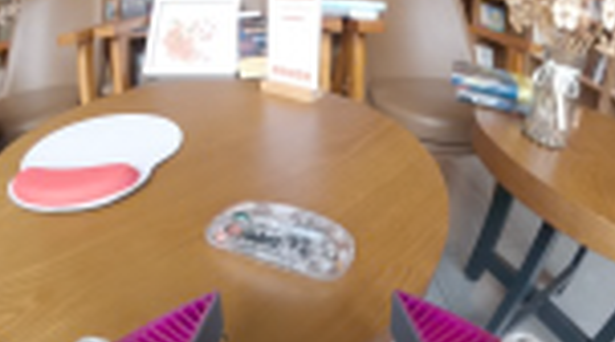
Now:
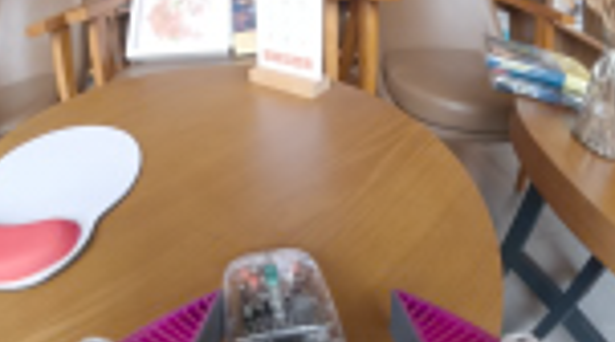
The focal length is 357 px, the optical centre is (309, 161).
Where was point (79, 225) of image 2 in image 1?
[138, 169]
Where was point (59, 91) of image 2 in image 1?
[80, 97]
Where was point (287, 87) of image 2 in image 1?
[290, 94]
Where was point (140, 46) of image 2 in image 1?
[156, 65]
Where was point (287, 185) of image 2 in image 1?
[293, 151]
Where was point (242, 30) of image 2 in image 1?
[246, 56]
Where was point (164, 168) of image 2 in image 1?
[200, 140]
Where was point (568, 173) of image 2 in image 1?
[512, 155]
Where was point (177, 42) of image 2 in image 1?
[188, 64]
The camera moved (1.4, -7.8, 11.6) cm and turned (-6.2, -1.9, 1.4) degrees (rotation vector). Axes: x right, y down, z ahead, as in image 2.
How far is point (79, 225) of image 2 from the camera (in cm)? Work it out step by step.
In image 1: (138, 169)
Lens distortion: too large to triangulate
Depth ≈ 24.9 cm
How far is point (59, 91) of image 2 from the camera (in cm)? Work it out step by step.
In image 1: (80, 97)
Lens distortion: too large to triangulate
Depth ≈ 78.1 cm
